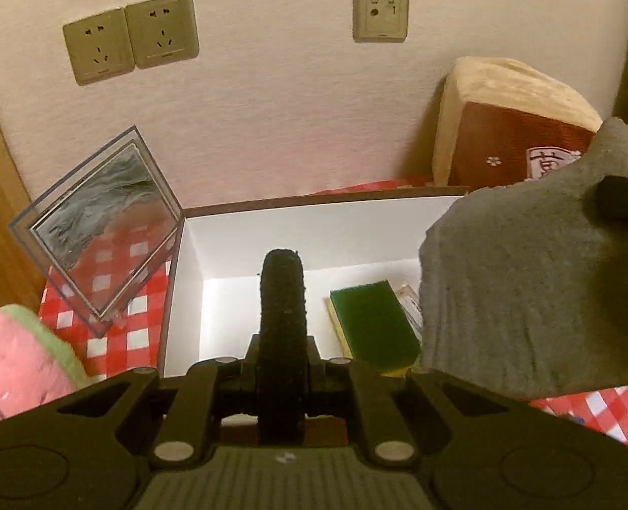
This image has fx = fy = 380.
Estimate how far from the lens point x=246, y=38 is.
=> 42.0cm
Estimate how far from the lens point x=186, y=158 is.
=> 50.9cm
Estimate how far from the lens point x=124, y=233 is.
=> 42.6cm
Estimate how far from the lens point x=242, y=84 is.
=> 46.2cm
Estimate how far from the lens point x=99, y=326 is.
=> 39.0cm
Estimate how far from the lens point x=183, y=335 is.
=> 33.7cm
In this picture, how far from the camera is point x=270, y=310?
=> 11.4cm
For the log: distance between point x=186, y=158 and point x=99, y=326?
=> 26.6cm
